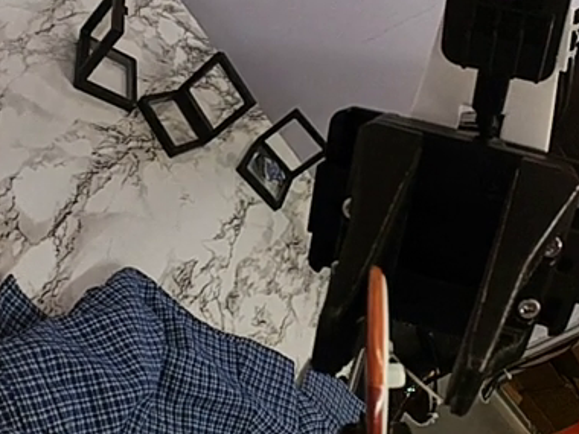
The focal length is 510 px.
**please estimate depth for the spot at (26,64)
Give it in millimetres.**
The spot at (26,64) sits about 406 mm away.

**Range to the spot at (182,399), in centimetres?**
About 36.0 cm from the camera.

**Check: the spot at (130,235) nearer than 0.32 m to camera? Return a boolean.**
False

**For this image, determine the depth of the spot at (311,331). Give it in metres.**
It's roughly 0.542 m from the lens.

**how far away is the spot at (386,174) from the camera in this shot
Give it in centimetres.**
I'd say 13.4 cm.

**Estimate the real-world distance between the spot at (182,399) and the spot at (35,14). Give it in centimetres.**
Around 37.3 cm.

